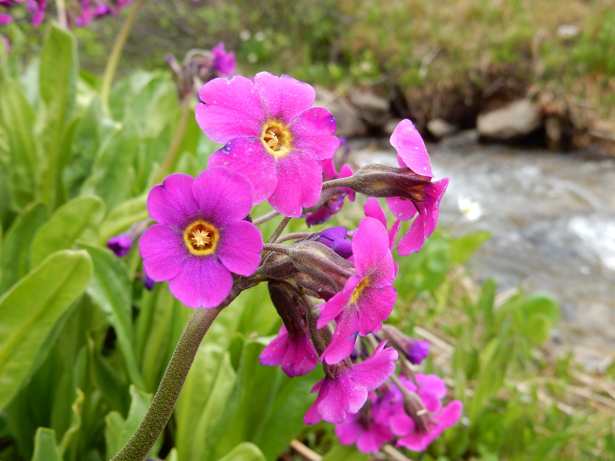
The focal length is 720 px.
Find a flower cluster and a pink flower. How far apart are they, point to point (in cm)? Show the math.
Flower cluster: pixel (309, 262), depth ~ 12.1 cm
Pink flower: pixel (361, 292), depth ~ 12.5 cm
Offset in the image plane ~ 1.1 cm
Depth offset = 12.5 - 12.1 = 0.4 cm
Straight-line distance = sqrt(offset in the image plane**2 + depth offset**2) = sqrt(1.1**2 + 0.4**2) = 1.2 cm
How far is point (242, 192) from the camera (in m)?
0.118
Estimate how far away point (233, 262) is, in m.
0.121
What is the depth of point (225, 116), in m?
0.124
